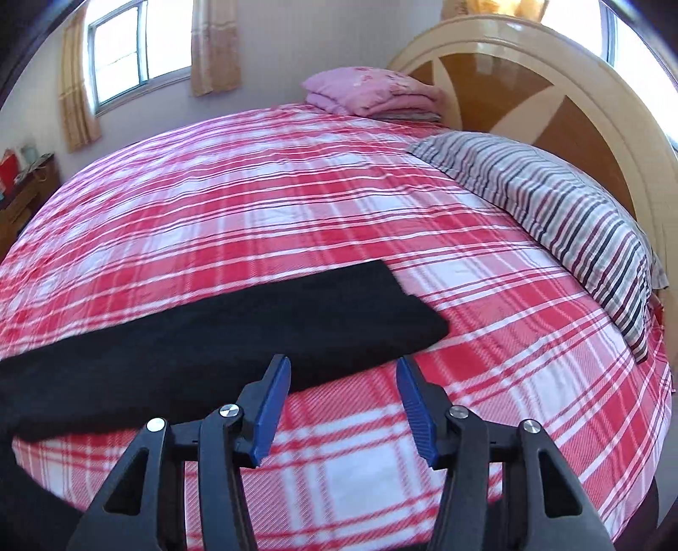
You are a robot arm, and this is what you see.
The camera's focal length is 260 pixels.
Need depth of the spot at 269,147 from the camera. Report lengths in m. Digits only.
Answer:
0.541
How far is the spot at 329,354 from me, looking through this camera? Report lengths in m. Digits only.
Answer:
0.189
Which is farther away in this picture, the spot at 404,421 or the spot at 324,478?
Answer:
spot at 404,421
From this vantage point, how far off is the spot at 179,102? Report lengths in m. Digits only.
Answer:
1.289
